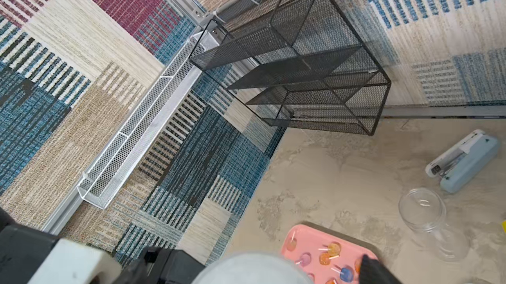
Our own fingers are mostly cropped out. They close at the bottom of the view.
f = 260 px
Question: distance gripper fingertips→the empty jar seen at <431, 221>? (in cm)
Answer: 33.4 centimeters

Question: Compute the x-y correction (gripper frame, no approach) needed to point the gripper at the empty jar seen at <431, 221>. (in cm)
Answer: right: 22.2 centimeters and down: 16.0 centimeters

